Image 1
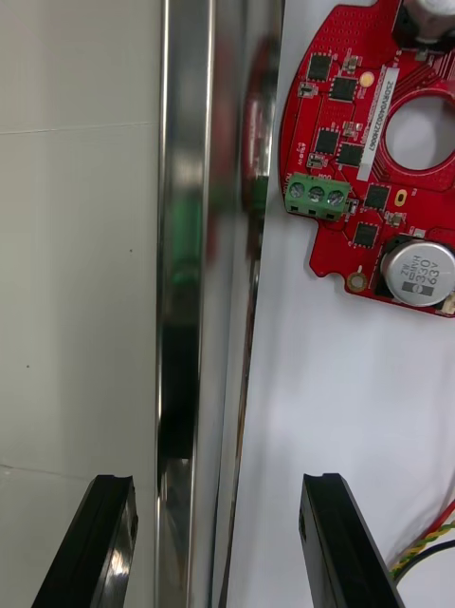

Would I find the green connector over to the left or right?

Right.

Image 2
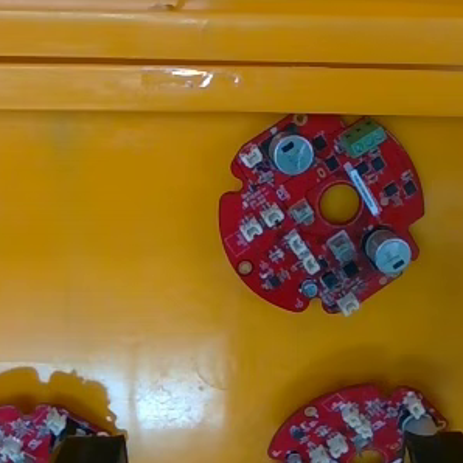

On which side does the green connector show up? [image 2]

Right.

